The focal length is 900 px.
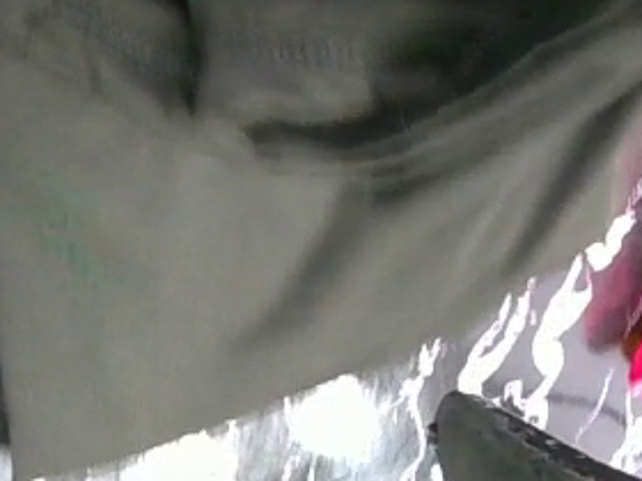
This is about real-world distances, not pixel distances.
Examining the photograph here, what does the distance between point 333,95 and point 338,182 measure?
0.160 feet

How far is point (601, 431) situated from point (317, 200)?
1.004 ft

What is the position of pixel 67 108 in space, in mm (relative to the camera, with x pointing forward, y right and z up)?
(180, -52, 27)

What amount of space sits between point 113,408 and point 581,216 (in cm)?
15.6

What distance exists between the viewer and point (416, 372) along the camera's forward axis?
349 mm

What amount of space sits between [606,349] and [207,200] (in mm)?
273

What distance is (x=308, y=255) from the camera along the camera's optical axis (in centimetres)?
25.5

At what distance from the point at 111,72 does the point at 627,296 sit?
0.980 ft

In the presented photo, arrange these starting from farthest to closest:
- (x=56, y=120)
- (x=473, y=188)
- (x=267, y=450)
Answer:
(x=267, y=450) > (x=473, y=188) > (x=56, y=120)

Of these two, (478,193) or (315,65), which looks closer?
(315,65)

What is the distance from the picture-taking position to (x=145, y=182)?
0.661ft

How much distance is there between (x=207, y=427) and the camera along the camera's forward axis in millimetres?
275

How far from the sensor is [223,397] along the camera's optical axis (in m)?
0.270

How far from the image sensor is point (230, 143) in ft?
0.654

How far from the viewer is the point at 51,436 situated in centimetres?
23.8

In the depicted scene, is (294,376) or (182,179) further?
(294,376)

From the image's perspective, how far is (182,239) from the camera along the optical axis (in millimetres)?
220

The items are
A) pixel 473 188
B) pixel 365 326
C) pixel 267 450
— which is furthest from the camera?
pixel 267 450

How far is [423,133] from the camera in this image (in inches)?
8.35

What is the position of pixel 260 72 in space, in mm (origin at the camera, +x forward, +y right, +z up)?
(186, -13, 34)

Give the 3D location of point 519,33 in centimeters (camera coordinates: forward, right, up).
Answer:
(22.7, 4.7, 5.0)

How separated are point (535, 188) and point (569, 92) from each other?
3.8 centimetres

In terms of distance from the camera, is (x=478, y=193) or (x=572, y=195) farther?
(x=572, y=195)
